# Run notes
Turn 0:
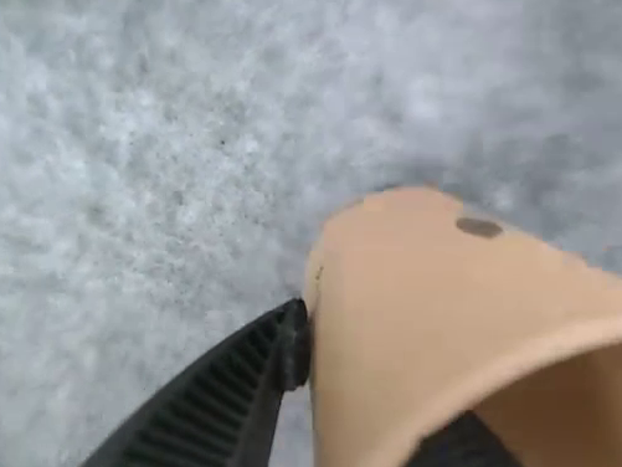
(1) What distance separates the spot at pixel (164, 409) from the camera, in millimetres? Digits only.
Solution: 95
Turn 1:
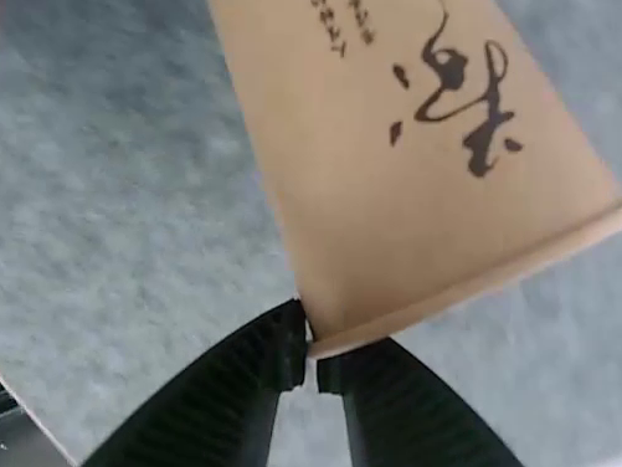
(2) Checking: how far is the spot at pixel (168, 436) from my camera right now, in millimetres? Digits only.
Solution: 91
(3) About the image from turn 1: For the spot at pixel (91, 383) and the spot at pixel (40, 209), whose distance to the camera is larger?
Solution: spot at pixel (91, 383)
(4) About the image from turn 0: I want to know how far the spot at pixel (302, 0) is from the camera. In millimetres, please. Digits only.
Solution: 166
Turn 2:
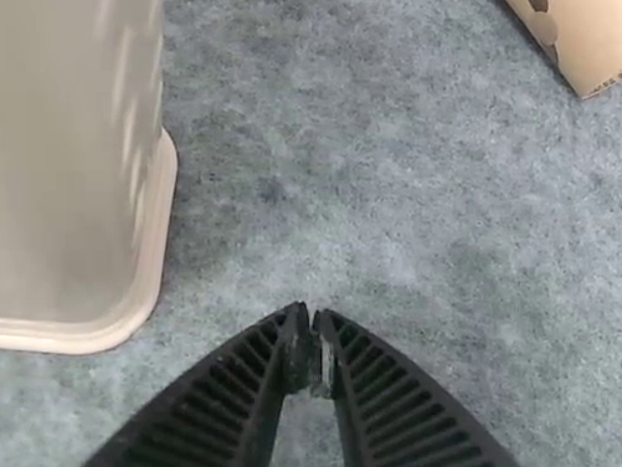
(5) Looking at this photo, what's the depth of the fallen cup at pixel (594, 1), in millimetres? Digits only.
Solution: 188
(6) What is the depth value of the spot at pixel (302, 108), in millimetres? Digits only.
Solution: 192
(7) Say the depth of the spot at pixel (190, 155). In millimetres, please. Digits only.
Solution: 178
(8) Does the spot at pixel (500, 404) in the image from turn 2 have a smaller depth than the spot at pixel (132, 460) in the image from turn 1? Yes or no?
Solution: No.
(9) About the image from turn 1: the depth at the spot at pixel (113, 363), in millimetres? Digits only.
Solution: 269
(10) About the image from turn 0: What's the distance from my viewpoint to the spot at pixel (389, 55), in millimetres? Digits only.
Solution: 174
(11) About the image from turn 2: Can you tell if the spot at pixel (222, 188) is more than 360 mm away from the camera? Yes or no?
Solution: No.
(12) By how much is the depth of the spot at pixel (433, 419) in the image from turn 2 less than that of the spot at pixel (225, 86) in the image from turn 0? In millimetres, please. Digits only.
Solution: 76
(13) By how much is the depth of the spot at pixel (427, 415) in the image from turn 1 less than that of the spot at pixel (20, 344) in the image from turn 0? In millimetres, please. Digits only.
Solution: 77
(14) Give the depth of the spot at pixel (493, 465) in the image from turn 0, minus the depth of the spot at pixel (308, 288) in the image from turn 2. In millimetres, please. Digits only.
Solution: -87
